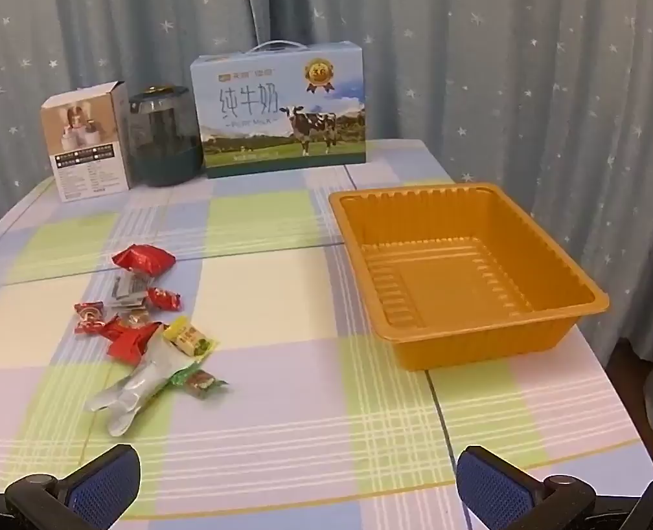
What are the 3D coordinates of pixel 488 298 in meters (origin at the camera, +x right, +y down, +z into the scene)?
(0.172, 0.032, 0.497)

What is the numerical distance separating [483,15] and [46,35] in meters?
0.892

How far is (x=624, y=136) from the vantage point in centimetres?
102.7

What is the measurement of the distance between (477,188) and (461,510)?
0.405 metres

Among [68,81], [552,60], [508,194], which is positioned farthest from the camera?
[508,194]

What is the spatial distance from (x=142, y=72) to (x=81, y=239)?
469 millimetres

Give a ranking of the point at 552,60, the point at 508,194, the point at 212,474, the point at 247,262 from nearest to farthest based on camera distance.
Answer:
1. the point at 212,474
2. the point at 247,262
3. the point at 552,60
4. the point at 508,194

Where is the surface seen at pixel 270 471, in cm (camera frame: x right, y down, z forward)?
(-4.0, 14.8, 32.7)

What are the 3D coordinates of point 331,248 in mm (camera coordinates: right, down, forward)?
(6, -20, 591)

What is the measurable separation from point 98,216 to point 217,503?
55.9 centimetres

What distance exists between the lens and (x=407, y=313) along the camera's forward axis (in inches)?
18.87

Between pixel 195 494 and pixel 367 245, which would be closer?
pixel 195 494

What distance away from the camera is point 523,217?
51.4cm

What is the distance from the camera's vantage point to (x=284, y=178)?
30.88 inches

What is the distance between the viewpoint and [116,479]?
9.8 cm

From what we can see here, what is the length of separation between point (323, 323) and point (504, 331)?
177 mm

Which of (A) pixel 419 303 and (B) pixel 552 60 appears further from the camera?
(B) pixel 552 60

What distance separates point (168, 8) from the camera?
35.02 inches

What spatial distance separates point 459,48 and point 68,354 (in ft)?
2.977

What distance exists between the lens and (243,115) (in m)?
0.764

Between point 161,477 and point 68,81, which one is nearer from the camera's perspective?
point 161,477

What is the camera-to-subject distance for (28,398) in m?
0.391

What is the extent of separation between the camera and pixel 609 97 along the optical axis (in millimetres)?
1003
